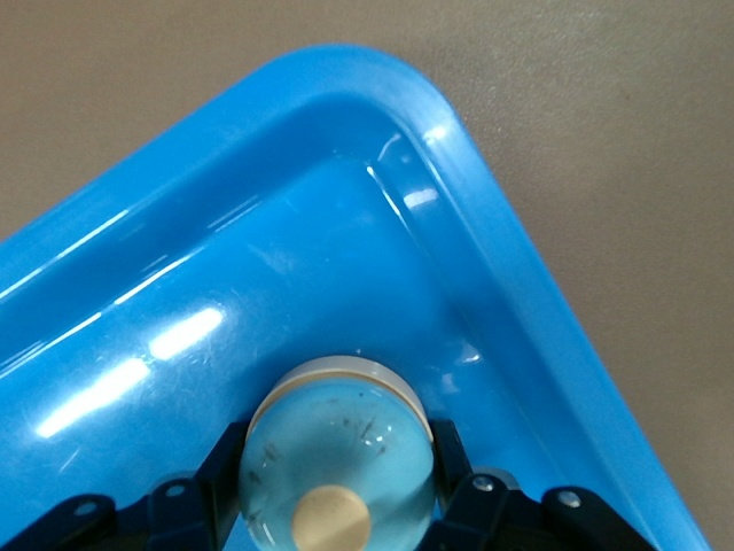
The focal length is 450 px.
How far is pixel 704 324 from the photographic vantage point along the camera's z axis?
15.0cm

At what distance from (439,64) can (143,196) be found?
0.097m

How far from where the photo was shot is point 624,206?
146 millimetres

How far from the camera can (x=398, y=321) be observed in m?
0.147

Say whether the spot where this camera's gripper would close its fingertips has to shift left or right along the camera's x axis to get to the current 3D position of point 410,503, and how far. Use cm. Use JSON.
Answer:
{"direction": "right", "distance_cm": 2.1}

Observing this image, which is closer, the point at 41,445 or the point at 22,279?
the point at 22,279

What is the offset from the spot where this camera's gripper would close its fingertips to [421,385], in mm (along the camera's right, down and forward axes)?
(28, -23, -14)

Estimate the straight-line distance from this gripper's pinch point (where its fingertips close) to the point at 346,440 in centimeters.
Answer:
5.2

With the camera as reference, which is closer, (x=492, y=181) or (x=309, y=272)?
(x=492, y=181)

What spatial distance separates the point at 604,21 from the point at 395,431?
14.1 cm

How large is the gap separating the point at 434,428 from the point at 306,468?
0.049 meters

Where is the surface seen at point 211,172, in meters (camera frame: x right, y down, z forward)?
(-0.041, -0.027, 0.116)

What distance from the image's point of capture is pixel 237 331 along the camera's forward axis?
148 mm

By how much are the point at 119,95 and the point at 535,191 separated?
0.139 meters

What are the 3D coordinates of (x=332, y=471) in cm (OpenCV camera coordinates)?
(-1.0, 4.9, 11.2)

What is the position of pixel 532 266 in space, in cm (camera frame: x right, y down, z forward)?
(4.2, -0.3, 11.4)

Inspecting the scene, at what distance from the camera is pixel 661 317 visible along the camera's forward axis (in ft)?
0.490

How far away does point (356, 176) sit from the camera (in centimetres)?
14.2

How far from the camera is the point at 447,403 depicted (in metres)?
0.150

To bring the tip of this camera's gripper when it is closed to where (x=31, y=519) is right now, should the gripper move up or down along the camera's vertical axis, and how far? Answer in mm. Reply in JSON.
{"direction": "down", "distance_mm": 26}

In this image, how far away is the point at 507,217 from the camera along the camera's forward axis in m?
0.112

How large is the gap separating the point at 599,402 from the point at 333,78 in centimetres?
10.8

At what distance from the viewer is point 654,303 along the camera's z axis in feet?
0.489

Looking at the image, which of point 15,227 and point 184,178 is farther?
point 15,227

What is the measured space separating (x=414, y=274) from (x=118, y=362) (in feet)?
0.341
